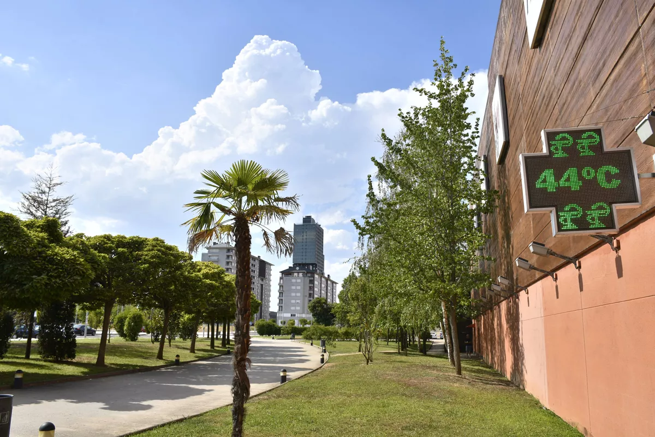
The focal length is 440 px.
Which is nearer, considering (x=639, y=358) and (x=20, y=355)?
(x=639, y=358)

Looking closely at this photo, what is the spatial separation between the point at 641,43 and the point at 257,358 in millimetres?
28185

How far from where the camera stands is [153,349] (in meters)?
31.3

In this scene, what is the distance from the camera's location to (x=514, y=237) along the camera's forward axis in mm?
14070

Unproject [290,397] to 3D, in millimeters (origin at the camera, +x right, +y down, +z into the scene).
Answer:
(-1082, 5191, 12594)

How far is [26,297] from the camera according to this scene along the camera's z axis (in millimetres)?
14242

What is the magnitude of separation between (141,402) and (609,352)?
11.4 m

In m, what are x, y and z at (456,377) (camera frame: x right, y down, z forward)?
(4.91, 6.05, 16.61)

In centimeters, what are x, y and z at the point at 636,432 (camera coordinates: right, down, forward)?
(409, 284, 576)

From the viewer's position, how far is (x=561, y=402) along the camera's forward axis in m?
9.52

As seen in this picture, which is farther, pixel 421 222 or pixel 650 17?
pixel 421 222

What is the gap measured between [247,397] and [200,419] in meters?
3.81

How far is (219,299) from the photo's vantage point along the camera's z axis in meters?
29.4

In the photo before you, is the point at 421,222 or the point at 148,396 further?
the point at 421,222

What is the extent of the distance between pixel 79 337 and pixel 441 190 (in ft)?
160

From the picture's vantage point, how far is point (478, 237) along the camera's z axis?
16703 mm

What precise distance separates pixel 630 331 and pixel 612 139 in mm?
2593

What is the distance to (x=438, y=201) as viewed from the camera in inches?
677

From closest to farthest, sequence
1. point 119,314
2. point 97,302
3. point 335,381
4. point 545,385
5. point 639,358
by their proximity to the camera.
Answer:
point 639,358
point 545,385
point 335,381
point 97,302
point 119,314

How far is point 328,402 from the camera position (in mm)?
11562

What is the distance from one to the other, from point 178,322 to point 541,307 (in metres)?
33.9

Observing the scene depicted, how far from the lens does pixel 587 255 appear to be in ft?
24.6

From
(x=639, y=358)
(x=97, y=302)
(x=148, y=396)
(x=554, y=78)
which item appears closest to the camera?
(x=639, y=358)
